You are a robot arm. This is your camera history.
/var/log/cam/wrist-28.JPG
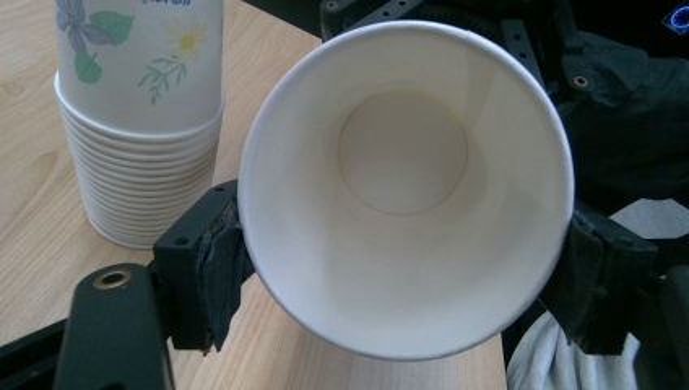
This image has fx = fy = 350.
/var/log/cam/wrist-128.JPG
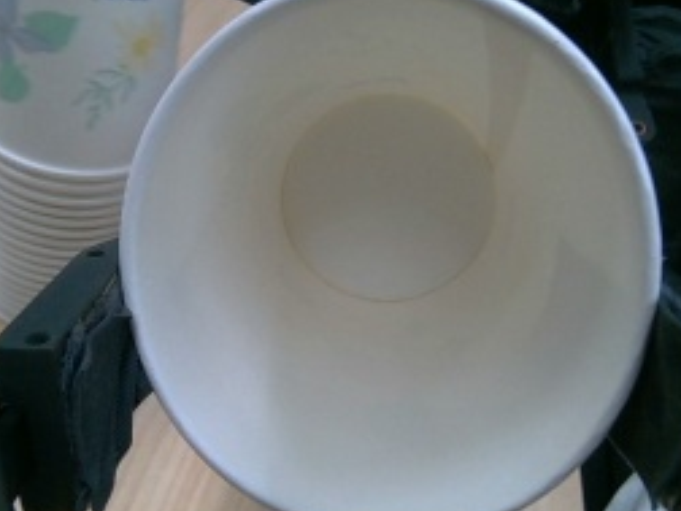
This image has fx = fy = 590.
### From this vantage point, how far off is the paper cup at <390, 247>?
About 14.0 cm.

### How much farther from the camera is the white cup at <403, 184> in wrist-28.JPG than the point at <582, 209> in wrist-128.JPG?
4.7 cm.

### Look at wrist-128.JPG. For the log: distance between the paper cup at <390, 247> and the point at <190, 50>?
About 34.8 cm.

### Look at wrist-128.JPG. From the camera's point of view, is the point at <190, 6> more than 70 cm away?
No.

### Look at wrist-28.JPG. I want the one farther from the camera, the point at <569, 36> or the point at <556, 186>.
The point at <569, 36>.

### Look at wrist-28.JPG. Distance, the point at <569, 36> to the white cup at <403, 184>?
About 9.7 cm.

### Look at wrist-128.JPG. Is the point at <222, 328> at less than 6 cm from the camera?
No.

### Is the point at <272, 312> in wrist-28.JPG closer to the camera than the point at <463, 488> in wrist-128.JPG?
No.

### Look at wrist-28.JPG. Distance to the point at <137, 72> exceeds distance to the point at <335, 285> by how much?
About 3.8 cm.

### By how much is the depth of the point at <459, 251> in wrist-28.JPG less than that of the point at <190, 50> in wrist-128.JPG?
32.7 cm.

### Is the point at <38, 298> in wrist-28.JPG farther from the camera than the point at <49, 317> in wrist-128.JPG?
Yes.

